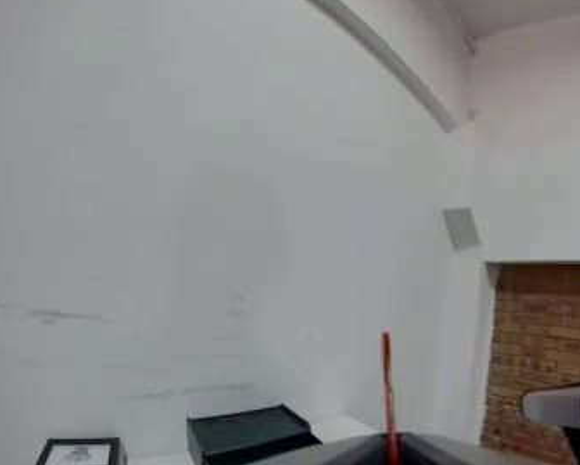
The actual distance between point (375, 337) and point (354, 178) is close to 52.7cm.
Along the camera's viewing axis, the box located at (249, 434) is 43.7cm out.
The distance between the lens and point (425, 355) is 91.3cm.
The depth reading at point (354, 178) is 83.4cm.
